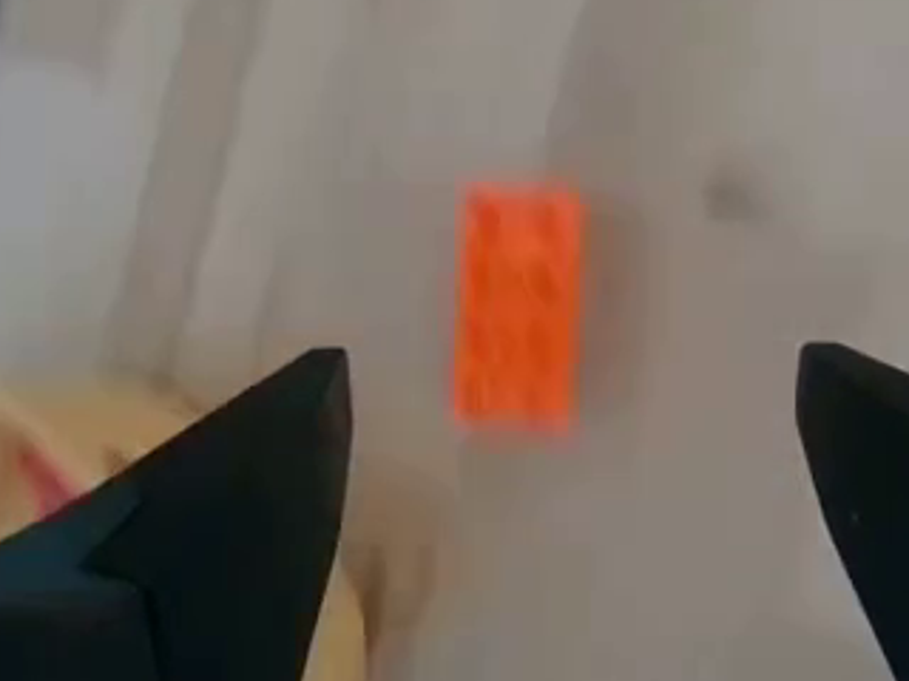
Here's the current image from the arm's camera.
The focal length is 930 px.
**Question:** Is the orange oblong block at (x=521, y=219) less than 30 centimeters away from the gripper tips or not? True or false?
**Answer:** True

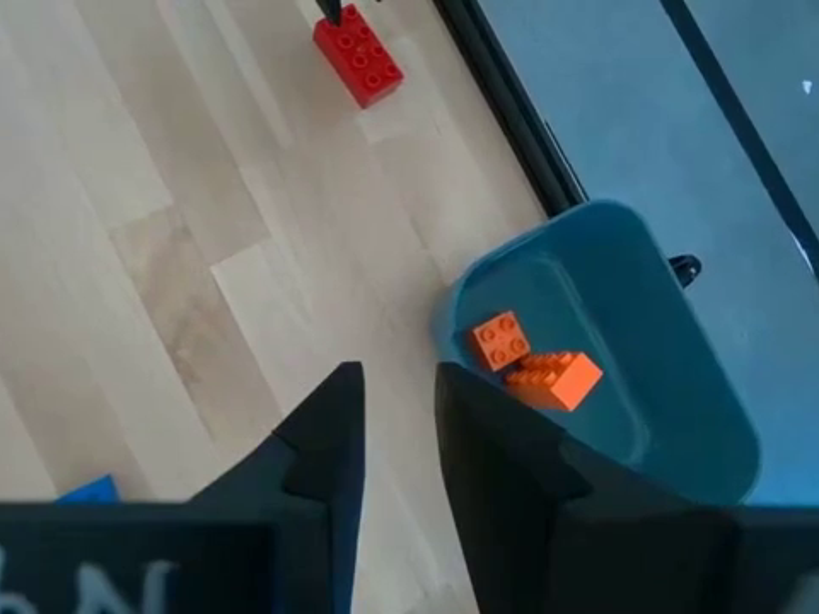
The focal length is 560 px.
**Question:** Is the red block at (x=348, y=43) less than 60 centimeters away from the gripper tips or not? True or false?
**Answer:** True

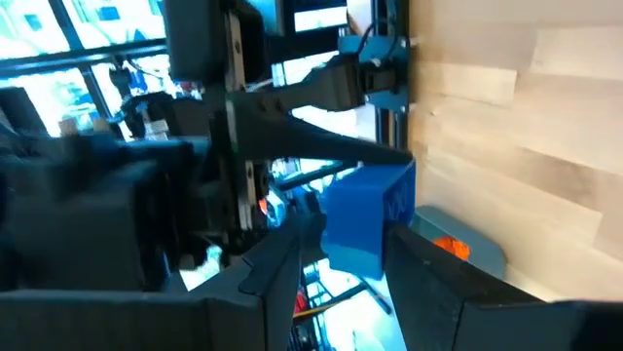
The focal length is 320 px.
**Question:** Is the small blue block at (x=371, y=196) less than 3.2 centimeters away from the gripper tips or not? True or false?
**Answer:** True

